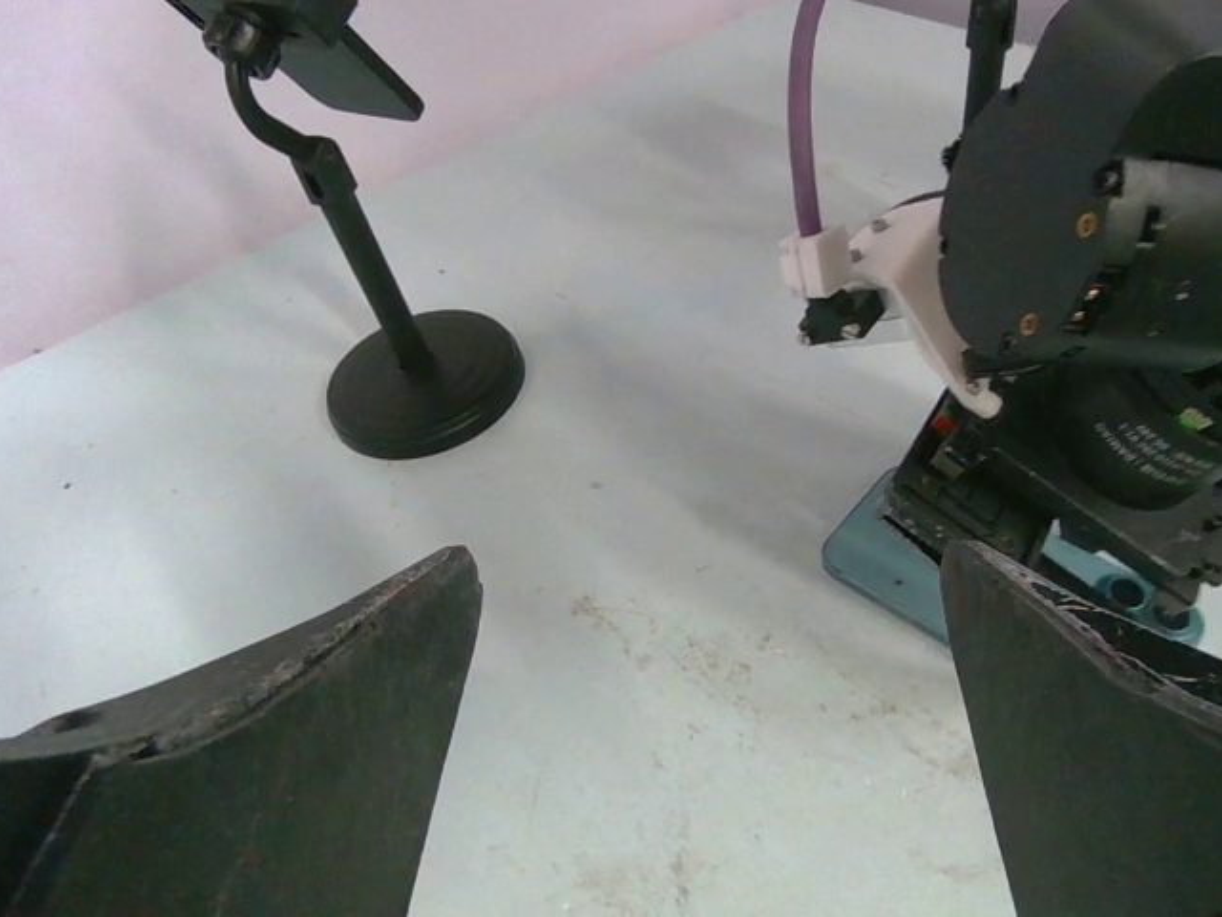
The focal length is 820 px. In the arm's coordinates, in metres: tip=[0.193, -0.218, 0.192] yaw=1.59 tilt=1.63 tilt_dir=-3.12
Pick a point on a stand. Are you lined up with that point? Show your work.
Stand: at (424, 386)
Going straight down, the gripper lands at: (766, 871)
Gap right in the picture ~ -0.179 m
Gap up in the picture ~ 0.252 m
Picture right, in the arm's axes = (cos(yaw), sin(yaw)) = (cos(1.59), sin(1.59)) = (-0.019, 1.000)
Picture up, in the arm's axes = (-sin(yaw), cos(yaw)) = (-1.000, -0.019)
Move = gap right * picture right + gap up * picture up = -0.179 * (-0.019, 1.000) + 0.252 * (-1.000, -0.019) = (-0.249, -0.184) m
Target = tip + move = (0.193, -0.218) + (-0.249, -0.184) = (-0.056, -0.402) m
Length of the move = sqrt((-0.249)**2 + (-0.184)**2) = 0.310 m
Lined up (within 0.02 m)? 0.310 >= 0.02, so no
